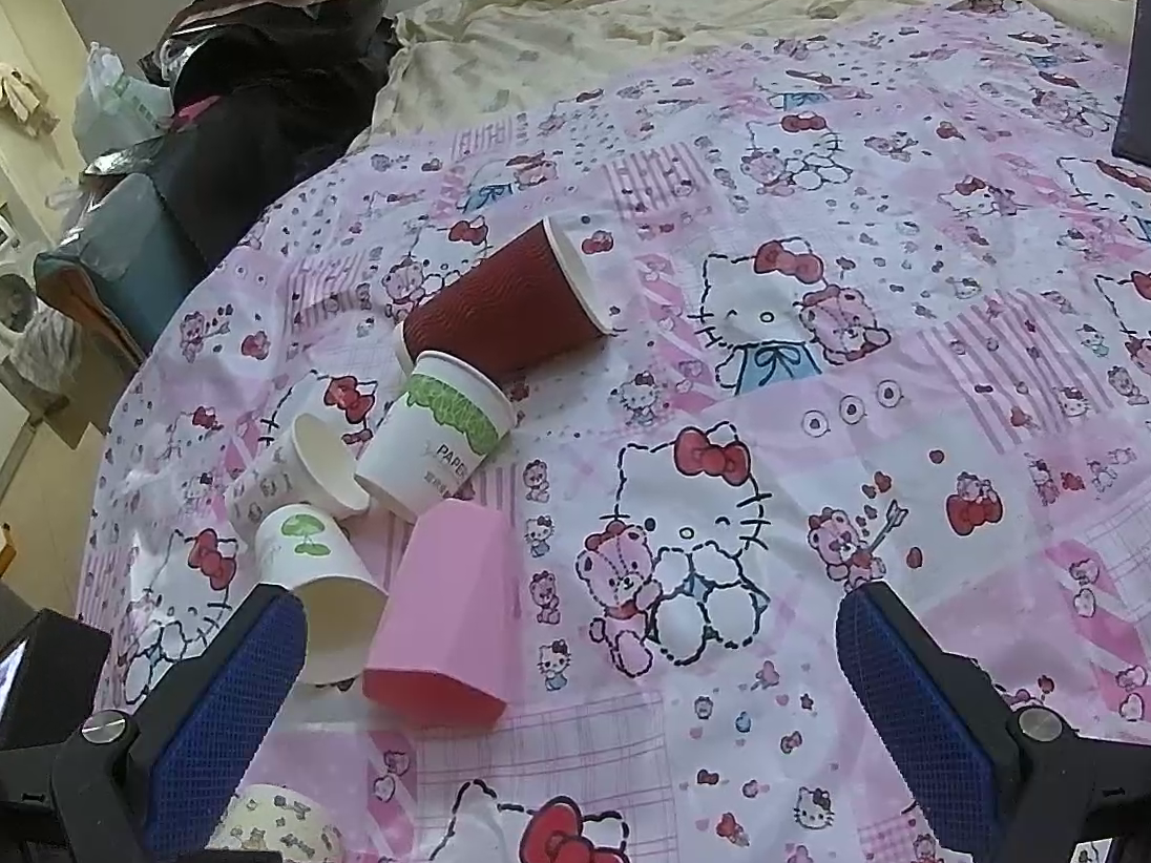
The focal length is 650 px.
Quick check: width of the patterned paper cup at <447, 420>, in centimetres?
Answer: 5.9 cm
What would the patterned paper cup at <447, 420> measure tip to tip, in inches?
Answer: 3.5 in
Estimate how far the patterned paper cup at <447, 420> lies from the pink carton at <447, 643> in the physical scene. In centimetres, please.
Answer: 13.6 cm
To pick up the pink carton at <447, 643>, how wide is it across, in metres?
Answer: 0.062 m
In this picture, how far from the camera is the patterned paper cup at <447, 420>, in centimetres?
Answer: 35.0 cm
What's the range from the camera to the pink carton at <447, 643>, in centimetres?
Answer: 24.9 cm
